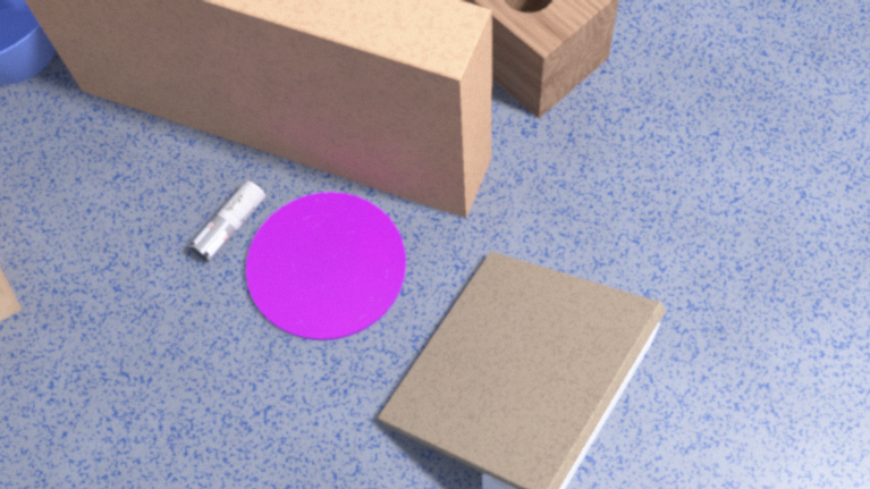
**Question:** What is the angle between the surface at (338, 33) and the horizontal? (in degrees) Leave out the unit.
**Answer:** 1

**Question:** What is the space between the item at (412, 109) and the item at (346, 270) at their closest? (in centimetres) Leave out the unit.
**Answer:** 1.0

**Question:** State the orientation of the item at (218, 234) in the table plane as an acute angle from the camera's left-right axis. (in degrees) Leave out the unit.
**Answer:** 54

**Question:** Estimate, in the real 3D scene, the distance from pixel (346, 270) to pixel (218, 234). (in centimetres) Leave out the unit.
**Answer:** 7.4

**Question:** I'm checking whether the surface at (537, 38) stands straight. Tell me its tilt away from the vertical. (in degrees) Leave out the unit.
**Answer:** 90

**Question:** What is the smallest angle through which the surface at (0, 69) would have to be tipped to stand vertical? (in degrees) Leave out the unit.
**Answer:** 24

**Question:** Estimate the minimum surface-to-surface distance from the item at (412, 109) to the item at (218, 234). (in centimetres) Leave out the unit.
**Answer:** 2.5

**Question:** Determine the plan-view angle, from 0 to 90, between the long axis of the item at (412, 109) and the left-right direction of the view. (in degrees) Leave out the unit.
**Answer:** 21

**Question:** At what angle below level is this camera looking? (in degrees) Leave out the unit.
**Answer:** 65

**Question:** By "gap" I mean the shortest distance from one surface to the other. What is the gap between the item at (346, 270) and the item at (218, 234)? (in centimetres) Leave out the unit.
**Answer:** 0.9

